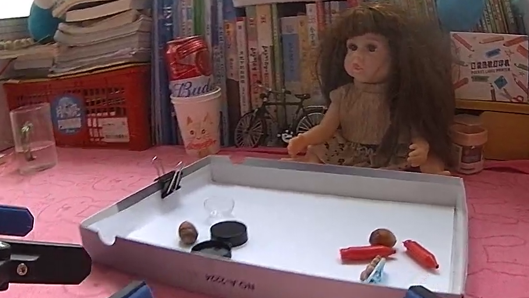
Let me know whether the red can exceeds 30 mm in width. Yes
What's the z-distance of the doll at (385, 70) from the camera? 516 mm
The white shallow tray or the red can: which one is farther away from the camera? The red can
